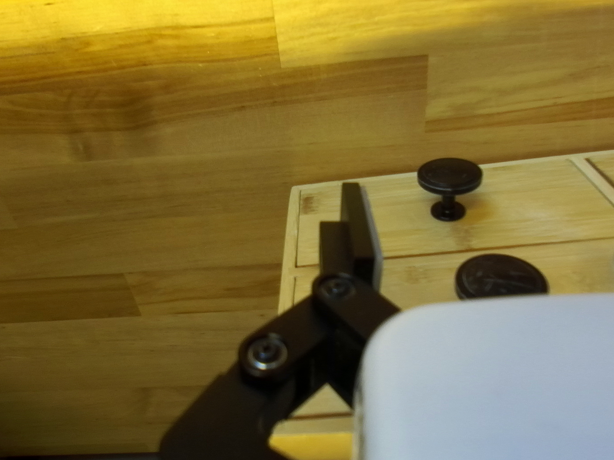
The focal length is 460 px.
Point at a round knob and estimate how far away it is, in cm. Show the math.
Pixel: (495, 274)
Opposite edges: (455, 278), (540, 272)
Apparent span = √((540 − 455)² + (278 − 272)²) = 85 px
Real span ≈ 2.9 cm
Depth = focal length × real span / apparent span = 460 × 2.9 / 85 = 15.7 cm
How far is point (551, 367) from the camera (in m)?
0.066
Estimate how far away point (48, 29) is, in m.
0.240
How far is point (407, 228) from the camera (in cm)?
22.9
